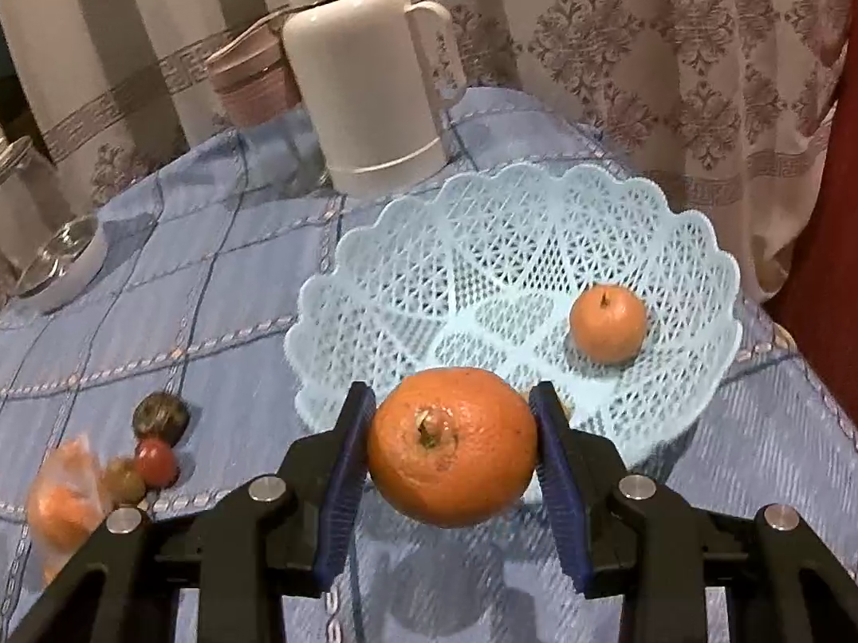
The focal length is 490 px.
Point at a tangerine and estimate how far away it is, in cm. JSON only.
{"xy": [454, 436], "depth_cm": 9.4}
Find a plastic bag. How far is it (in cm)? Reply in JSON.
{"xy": [69, 501], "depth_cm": 18.7}
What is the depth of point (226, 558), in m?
0.058
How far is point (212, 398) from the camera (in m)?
0.285
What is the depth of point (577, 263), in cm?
29.0
